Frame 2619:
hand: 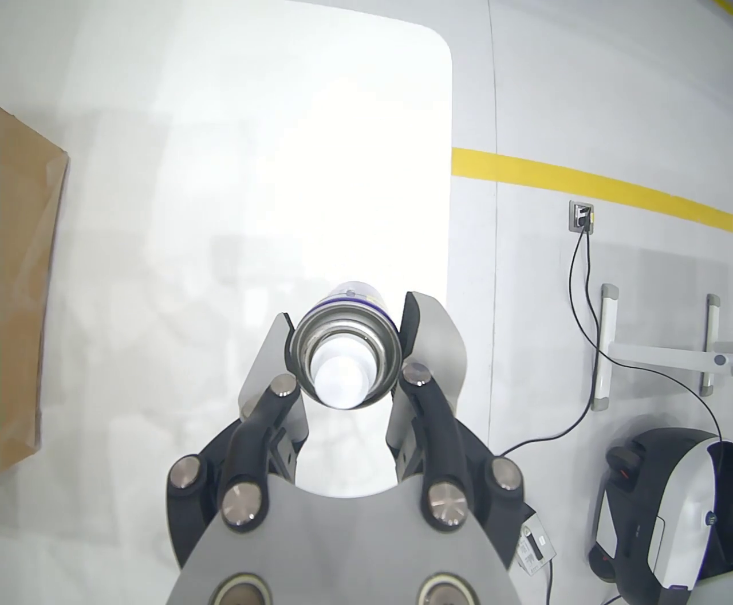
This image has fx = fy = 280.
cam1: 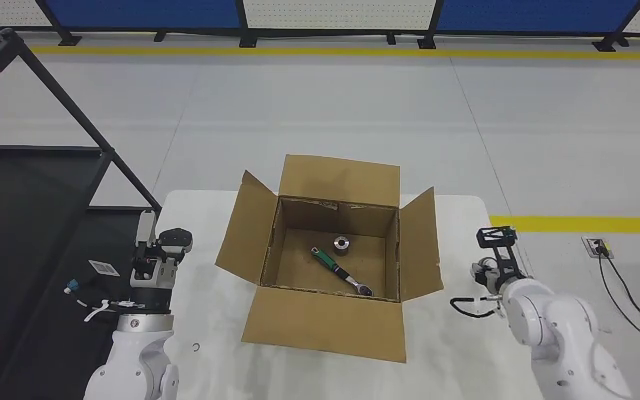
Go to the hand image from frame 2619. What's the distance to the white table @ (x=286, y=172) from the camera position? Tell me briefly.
About 22.3 cm.

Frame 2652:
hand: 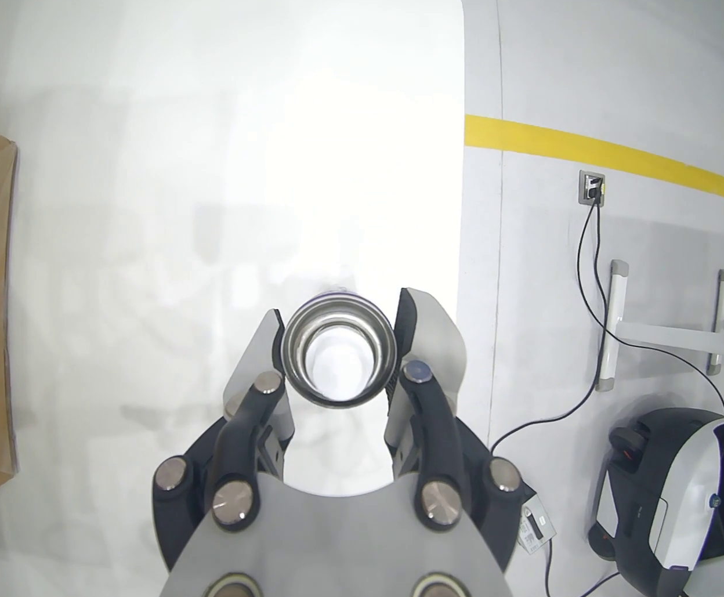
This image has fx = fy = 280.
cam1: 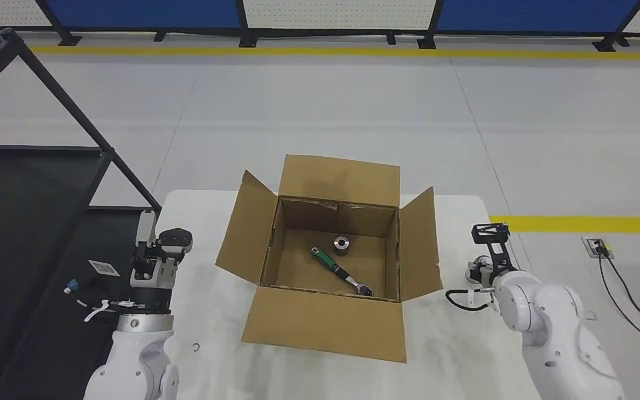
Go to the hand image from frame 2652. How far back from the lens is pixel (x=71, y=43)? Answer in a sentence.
It's 15.6 cm away.

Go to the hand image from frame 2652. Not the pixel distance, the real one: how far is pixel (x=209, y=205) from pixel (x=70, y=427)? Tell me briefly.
18.2 cm

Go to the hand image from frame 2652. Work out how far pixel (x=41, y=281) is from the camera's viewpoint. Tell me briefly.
Around 16.5 cm.

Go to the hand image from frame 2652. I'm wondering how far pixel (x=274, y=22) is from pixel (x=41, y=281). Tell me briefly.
Just about 23.7 cm.

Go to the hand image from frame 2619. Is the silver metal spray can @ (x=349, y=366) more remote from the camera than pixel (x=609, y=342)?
no

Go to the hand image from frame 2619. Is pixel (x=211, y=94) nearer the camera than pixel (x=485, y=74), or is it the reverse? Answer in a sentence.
Pixel (x=211, y=94) is in front.

